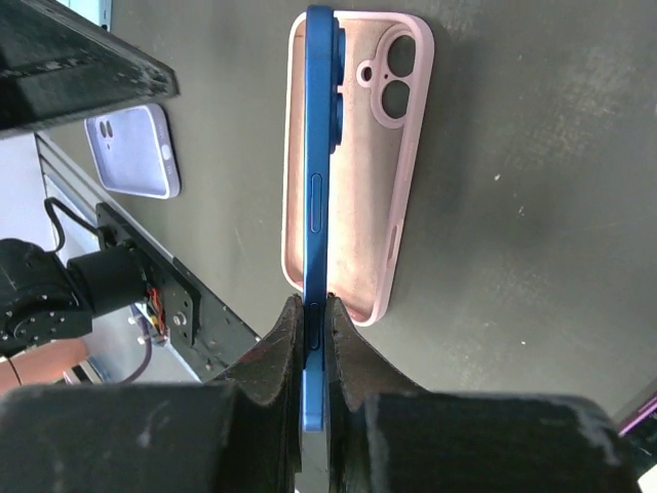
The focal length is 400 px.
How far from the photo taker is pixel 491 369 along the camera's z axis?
18.9 centimetres

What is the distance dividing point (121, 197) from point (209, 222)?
169mm

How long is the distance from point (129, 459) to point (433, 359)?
0.648 feet

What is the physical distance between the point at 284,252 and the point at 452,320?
10.8 centimetres

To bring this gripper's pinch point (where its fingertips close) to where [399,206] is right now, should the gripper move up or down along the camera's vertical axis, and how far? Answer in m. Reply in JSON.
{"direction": "up", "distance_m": 0.041}

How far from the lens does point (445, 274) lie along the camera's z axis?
0.19m

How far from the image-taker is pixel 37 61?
0.571 feet

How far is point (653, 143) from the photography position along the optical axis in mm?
126

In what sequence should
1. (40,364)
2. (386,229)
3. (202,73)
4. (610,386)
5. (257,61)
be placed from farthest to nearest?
(40,364)
(202,73)
(257,61)
(386,229)
(610,386)

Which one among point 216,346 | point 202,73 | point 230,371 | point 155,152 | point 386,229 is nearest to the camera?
point 230,371

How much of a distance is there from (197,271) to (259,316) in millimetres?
85

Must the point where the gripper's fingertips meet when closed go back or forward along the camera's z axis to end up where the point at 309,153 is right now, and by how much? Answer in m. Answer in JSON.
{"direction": "back", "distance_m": 0.034}

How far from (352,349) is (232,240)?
8.92 inches

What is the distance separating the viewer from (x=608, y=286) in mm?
146

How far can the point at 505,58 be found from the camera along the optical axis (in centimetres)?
14.6

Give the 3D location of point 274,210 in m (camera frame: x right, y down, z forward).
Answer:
(-0.035, -0.026, 0.261)

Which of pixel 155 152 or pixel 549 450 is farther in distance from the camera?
pixel 155 152

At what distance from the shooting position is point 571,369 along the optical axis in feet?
0.54

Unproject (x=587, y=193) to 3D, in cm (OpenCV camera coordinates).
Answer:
(9.2, -2.0, 14.2)

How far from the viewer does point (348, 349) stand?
0.10m

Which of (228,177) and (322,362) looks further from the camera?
(228,177)

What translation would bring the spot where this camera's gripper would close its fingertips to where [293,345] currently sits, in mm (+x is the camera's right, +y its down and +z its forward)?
(-5, 3, -51)

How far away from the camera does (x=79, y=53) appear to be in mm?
178

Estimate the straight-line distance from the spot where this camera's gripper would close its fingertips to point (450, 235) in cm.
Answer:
7.3

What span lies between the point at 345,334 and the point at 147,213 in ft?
1.14

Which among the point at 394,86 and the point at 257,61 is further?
the point at 257,61

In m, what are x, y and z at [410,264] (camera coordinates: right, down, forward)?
(0.041, 0.007, 0.203)
